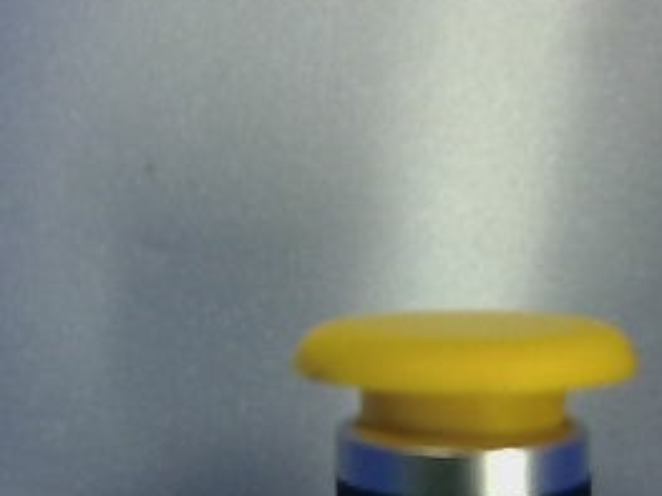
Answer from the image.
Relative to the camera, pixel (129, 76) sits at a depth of 182 millimetres.
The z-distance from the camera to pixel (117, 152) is 181 millimetres.
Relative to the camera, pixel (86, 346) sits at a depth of 181 millimetres.
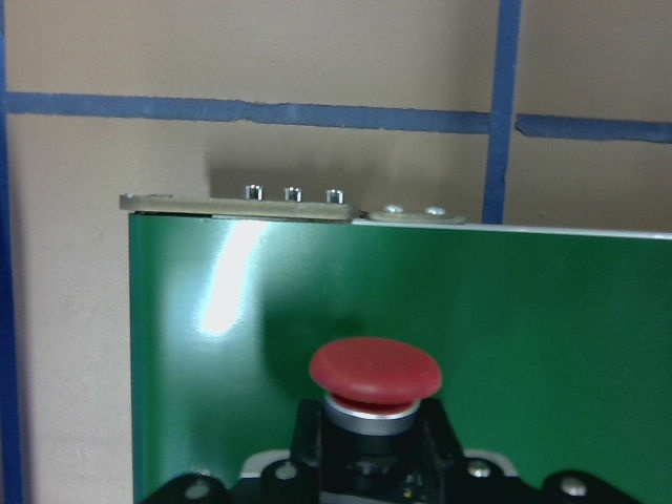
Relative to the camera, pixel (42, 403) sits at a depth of 252 millimetres.
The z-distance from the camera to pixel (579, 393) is 175 millimetres.
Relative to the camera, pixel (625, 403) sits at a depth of 176 millimetres.
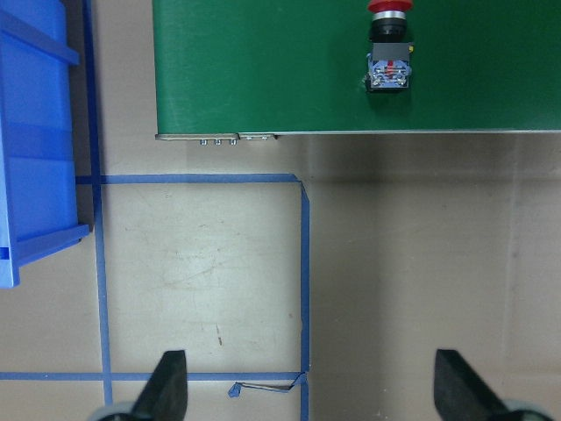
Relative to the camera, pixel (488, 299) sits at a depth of 482 millimetres.
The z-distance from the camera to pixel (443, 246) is 475 millimetres.
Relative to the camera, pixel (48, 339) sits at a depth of 489 millimetres.
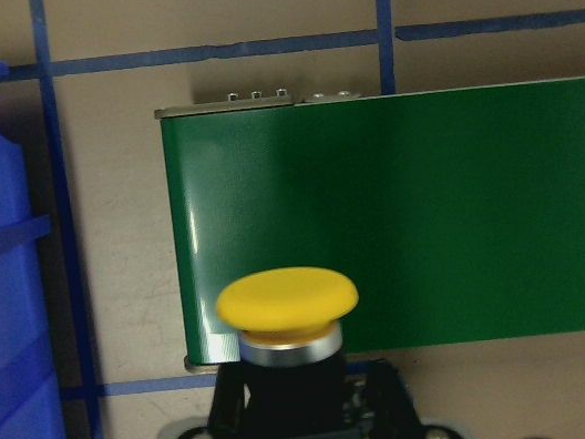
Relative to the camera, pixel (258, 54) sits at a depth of 357 millimetres.
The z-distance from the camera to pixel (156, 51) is 355 millimetres.
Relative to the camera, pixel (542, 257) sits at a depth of 313 millimetres.
